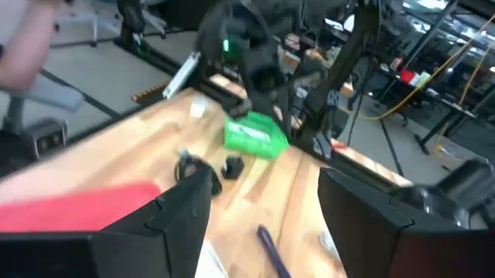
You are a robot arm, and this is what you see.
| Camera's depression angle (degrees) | 32° |
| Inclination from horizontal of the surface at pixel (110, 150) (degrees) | 0° |
